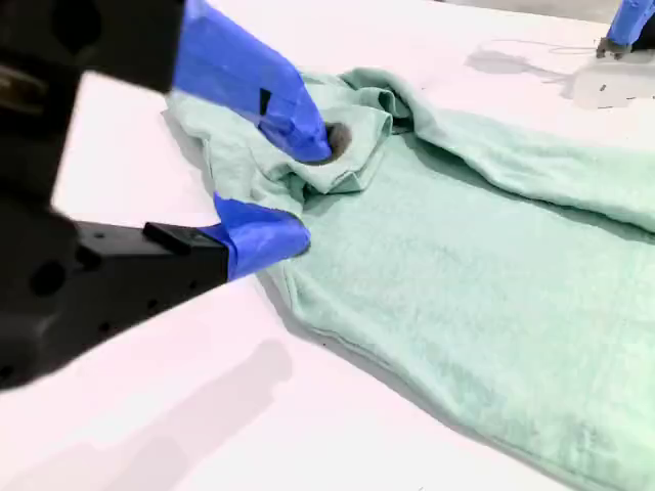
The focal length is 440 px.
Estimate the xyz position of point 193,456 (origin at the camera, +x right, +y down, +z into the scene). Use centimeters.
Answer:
(-4.4, 6.8, 12.6)

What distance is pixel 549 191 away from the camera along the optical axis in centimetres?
21.2

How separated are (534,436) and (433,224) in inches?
4.12

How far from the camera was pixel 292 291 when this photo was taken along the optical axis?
6.66 inches

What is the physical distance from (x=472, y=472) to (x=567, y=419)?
3.3 cm

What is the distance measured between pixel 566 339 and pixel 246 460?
11.2cm

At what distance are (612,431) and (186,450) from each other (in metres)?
0.120

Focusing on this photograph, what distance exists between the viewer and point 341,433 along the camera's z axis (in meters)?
0.131

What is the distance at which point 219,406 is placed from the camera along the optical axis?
138mm

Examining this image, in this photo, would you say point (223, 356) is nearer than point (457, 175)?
Yes

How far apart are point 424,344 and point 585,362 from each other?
0.052 metres

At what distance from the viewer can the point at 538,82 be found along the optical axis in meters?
0.375

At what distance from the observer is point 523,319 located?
161 millimetres

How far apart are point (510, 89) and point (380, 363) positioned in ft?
0.999

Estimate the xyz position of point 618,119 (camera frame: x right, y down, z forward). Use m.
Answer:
(0.185, -0.089, 0.311)

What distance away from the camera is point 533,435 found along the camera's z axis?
0.127m

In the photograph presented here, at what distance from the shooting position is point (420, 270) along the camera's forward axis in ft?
0.604

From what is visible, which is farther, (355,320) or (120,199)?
(120,199)

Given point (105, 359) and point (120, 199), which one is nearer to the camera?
point (105, 359)

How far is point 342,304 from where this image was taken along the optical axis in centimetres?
16.7

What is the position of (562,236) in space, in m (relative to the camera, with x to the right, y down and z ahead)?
(0.094, 0.000, 0.198)
